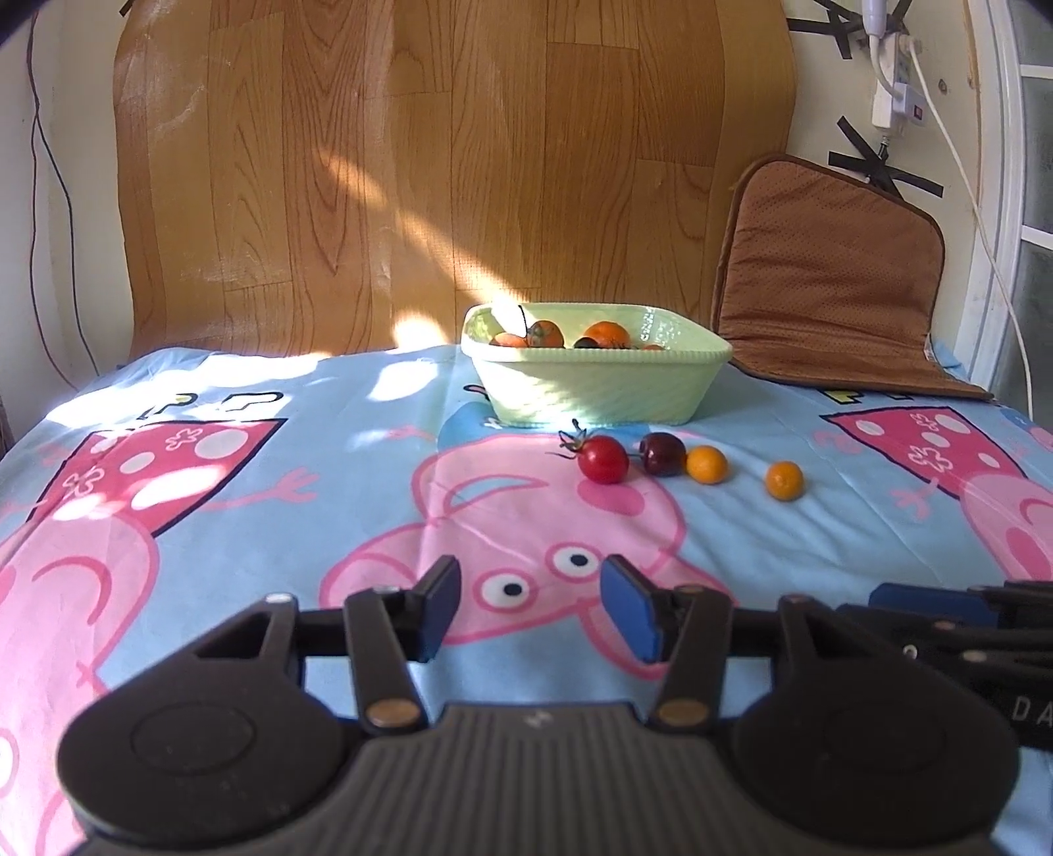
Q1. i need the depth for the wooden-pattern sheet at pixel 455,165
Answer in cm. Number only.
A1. 40.6

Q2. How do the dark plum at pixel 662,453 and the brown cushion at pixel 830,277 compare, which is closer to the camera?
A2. dark plum

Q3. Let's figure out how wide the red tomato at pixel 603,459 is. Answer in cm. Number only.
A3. 2.7

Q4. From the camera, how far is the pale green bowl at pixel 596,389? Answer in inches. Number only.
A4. 11.2

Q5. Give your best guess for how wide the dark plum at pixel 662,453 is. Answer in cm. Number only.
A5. 2.5

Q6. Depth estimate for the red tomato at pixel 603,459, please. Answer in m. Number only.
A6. 0.241

